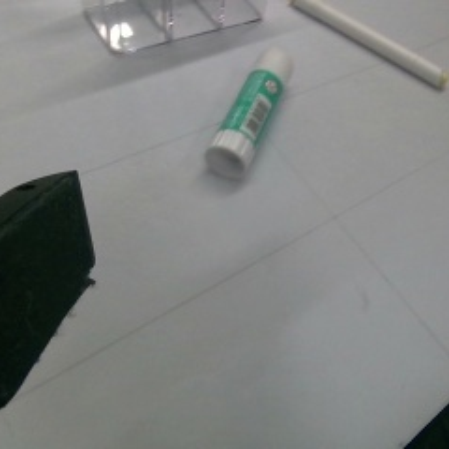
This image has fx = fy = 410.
The glue stick at (x=247, y=113) width?
2.3 cm
